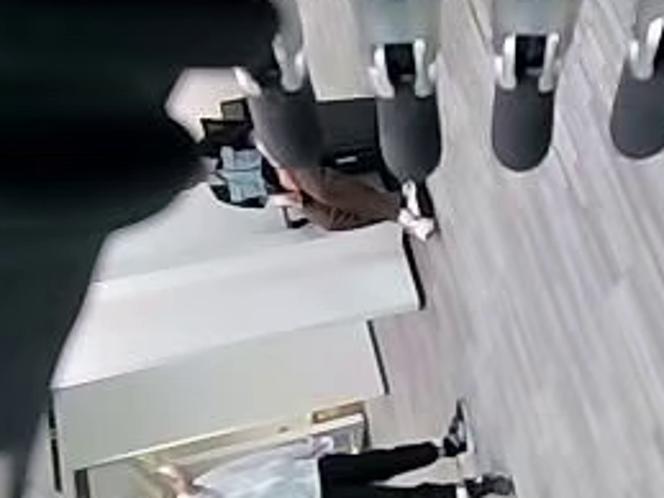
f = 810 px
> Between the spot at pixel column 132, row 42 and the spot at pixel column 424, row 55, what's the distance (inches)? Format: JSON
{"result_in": 4.0}
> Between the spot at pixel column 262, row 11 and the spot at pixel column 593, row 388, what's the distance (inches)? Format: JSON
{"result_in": 67.9}
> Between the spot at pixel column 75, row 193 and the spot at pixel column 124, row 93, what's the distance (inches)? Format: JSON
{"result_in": 0.4}
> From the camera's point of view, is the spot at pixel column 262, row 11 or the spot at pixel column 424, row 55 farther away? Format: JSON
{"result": "spot at pixel column 424, row 55"}
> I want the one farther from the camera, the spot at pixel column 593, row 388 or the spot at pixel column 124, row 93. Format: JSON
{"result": "spot at pixel column 593, row 388"}
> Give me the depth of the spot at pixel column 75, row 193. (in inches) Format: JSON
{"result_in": 2.9}
